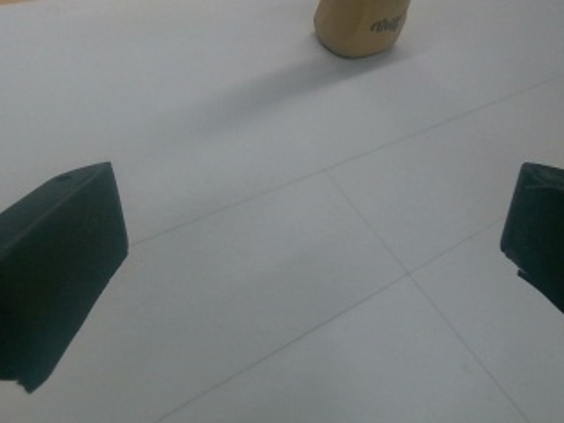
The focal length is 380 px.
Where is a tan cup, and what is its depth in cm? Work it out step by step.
Pixel: (358, 23)
Edge pixels: (316, 29), (400, 29)
Apparent span = 400 - 316 = 84 px
Actual span ~ 7.8 cm
Distance = focal length * actual span / apparent span = 380 * 7.8 / 84 = 35.3 cm
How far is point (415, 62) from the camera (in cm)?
36.9
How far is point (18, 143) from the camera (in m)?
0.255
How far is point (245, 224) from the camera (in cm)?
23.9
